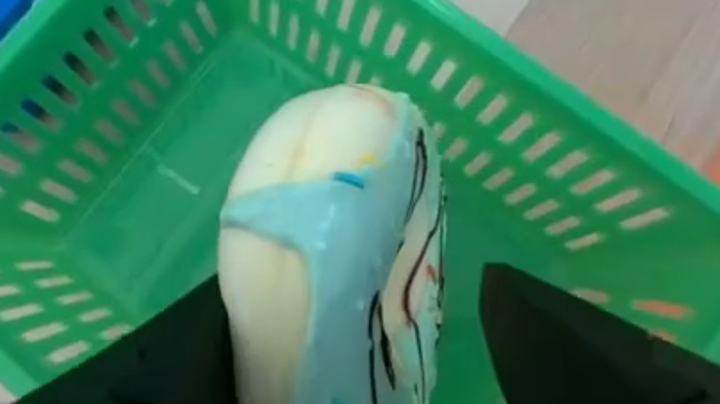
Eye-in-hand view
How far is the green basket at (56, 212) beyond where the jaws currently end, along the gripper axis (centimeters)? 4.9cm.
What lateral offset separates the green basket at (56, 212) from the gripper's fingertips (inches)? Left 3.2in.
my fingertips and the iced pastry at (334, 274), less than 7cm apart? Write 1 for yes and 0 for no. 1
